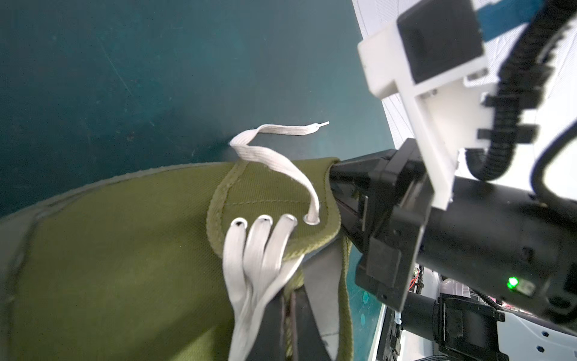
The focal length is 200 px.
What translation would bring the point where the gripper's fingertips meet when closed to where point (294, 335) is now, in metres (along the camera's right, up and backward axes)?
(0.003, 0.002, 0.030)

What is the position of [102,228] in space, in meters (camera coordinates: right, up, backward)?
(-0.092, -0.025, -0.101)

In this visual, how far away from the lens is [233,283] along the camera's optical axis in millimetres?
87

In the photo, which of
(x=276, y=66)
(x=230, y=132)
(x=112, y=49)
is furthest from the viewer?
(x=276, y=66)

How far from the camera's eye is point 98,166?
0.10 meters

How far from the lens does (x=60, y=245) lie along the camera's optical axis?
92mm

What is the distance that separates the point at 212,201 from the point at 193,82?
0.08 m

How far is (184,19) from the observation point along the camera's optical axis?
13.9 cm

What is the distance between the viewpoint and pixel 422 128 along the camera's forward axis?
0.09 m

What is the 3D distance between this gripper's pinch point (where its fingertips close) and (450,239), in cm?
9.8

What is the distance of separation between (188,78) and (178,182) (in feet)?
0.22

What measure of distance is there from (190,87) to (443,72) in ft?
0.47

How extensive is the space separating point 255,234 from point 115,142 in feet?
0.29

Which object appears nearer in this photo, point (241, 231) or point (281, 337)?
point (281, 337)

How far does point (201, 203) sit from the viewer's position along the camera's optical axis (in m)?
0.13

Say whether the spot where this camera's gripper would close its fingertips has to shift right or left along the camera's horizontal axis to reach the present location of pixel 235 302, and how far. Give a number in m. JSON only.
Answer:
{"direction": "left", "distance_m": 0.021}

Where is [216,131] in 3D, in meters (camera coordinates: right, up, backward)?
(-0.051, 0.030, -0.151)

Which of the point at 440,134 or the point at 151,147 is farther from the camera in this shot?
the point at 151,147

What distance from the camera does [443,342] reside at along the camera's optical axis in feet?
1.05

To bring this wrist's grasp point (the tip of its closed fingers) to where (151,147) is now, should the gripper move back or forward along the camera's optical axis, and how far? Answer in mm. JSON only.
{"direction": "forward", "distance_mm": 26}

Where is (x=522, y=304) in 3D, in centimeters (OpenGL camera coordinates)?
(11.7, -6.0, -10.0)

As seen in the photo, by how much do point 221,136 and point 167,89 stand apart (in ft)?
0.14

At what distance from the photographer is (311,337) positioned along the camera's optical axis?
2.47 inches

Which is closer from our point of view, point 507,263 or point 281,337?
point 281,337

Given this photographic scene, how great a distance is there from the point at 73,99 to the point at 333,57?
0.28 metres

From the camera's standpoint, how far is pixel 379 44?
10.1 centimetres

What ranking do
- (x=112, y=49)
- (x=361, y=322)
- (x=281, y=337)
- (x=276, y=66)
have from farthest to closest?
(x=361, y=322)
(x=276, y=66)
(x=112, y=49)
(x=281, y=337)
